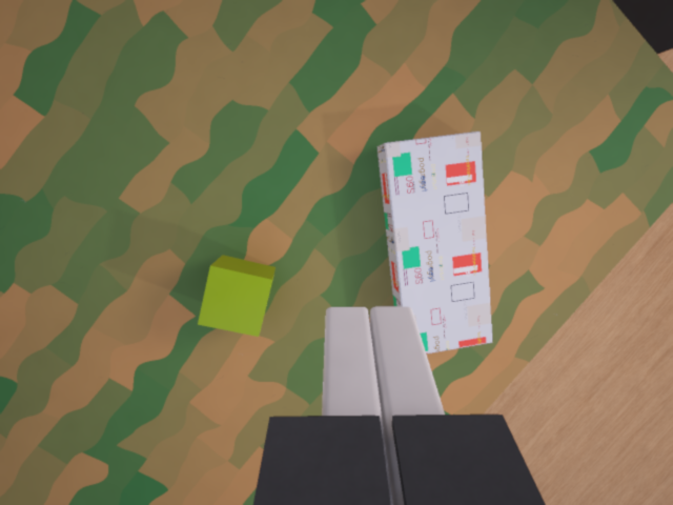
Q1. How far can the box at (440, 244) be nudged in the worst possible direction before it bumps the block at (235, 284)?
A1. around 0.084 m

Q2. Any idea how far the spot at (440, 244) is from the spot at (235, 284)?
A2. around 0.140 m

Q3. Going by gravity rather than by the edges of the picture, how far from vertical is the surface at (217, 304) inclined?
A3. around 90 deg

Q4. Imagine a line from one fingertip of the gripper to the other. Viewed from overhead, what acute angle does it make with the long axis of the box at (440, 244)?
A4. around 83 deg

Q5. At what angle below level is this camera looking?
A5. around 79 deg

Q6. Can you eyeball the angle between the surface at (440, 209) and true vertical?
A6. around 90 deg

